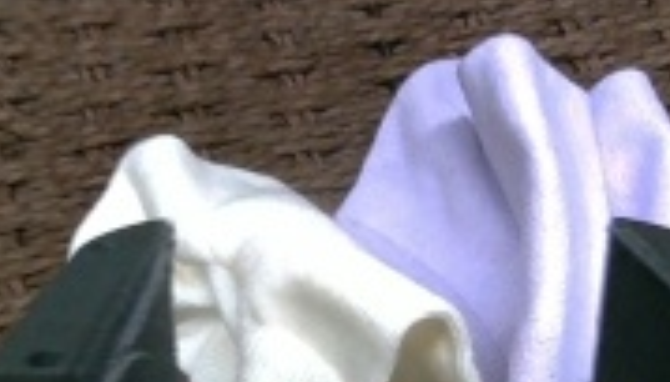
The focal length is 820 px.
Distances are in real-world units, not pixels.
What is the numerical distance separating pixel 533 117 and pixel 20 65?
13.2 cm

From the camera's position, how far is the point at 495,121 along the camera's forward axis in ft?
0.520

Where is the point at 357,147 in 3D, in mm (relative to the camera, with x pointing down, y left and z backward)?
(-11, -5, -207)

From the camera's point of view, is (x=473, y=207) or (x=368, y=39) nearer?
(x=473, y=207)

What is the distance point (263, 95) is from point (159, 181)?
0.164 ft

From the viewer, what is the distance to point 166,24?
21.4 centimetres

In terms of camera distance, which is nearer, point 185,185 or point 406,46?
point 185,185

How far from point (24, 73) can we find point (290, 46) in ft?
0.226

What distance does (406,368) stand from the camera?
0.427ft

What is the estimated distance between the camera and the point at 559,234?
0.473 feet

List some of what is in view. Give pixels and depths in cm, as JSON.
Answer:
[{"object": "lavender sock", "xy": [529, 189], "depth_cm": 14.8}, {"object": "cream sock", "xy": [323, 342], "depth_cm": 12.8}]

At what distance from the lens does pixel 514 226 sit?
167 millimetres

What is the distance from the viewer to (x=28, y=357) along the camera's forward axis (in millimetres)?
70

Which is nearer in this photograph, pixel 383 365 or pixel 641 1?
pixel 383 365

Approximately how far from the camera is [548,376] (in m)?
0.136

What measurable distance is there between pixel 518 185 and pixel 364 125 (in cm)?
6.4

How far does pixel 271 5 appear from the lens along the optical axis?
0.218 m

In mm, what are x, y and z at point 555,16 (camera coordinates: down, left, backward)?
(-46, -58, -220)
